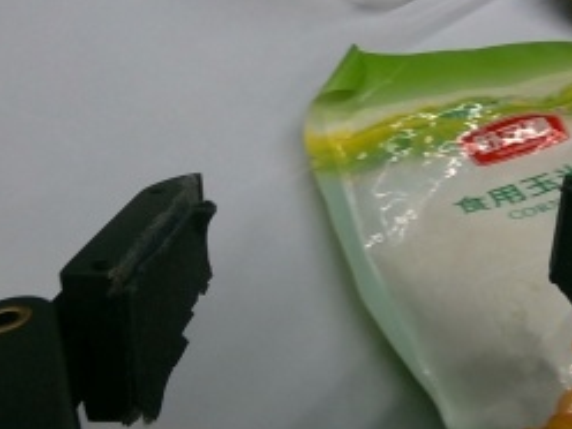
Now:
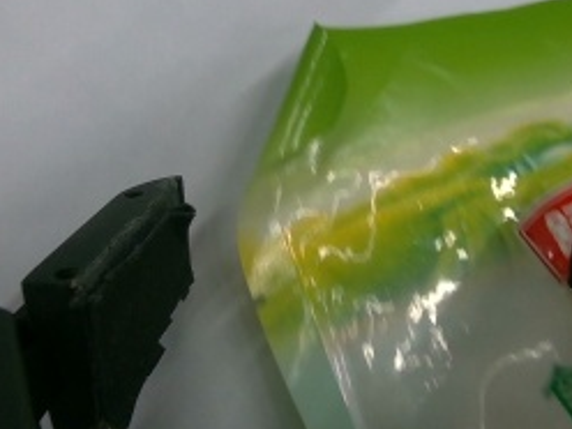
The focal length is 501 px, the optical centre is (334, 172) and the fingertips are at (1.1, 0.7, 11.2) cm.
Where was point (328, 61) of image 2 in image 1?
[356, 62]
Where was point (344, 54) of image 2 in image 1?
[369, 64]
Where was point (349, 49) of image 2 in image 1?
[373, 63]
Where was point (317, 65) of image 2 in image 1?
[349, 66]
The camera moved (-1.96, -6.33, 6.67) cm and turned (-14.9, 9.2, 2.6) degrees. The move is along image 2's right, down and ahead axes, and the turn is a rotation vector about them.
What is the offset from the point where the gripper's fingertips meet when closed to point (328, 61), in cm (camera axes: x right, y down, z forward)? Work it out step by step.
Same point in image 1: (356, 62)
Lens distortion: small
Corrected for the turn = (356, 62) rotated by (14.9, -9.2, -2.6) degrees = (264, -87)
Parallax in y = -87 - 61 = -148 px
Pixels from centre = -87 - 172 = -259 px
Depth = (focal length × move down - pixels from centre × move ahead) / parallax = (501 × (-6.33) - (-259) × 6.67) / (-148) = (-3171.33 - (-1727.53)) / (-148) = -1443.8 / (-148) = 9.8 cm
Right of the camera = (x - centre x) × depth / focal length = (328 - 334) × 9.8 / 501 = -0.1 cm
Down from the camera = (y - centre y) × depth / focal length = (61 - 172) × 9.8 / 501 = -2.2 cm
Offset = (right, down, depth) - fingertips = (-0.1, -2.2, 9.8) - (1.1, 0.7, 11.2) = (-1.2, -2.9, -1.4) cm
Would closing now pinch that exact spot? no
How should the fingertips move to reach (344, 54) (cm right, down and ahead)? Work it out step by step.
Same point in image 1: (369, 64)
Lens distortion: small
Corrected for the turn = (369, 64) rotated by (14.9, -9.2, -2.6) degrees = (279, -84)
Parallax in y = -84 - 54 = -138 px
Pixels from centre = -84 - 172 = -256 px
Depth = (focal length × move down - pixels from centre × move ahead) / parallax = (501 × (-6.33) - (-256) × 6.67) / (-138) = (-3171.33 - (-1707.52)) / (-138) = -1463.81 / (-138) = 10.6 cm
Right of the camera = (x - centre x) × depth / focal length = (344 - 334) × 10.6 / 501 = 0.2 cm
Down from the camera = (y - centre y) × depth / focal length = (54 - 172) × 10.6 / 501 = -2.5 cm
Offset = (right, down, depth) - fingertips = (0.2, -2.5, 10.6) - (1.1, 0.7, 11.2) = (-0.9, -3.2, -0.6) cm
Would closing now pinch that exact spot? no
